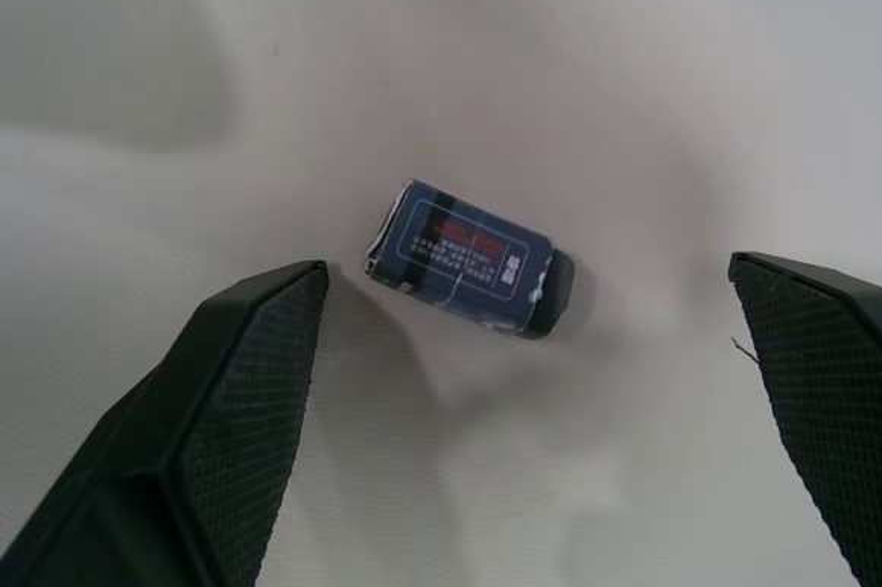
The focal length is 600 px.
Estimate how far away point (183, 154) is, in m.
0.104
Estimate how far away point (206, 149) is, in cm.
10.5
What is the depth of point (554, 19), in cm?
12.7
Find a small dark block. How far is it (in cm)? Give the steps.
Position in the image: (464, 257)
Edge pixels: (383, 224), (565, 305)
Apparent size = √((565 − 383)² + (305 − 224)²) = 199 px
Real size ≈ 3.5 cm
Distance from the camera = focal length × real size ÷ apparent size = 600 × 3.5 ÷ 199 = 10.6 cm
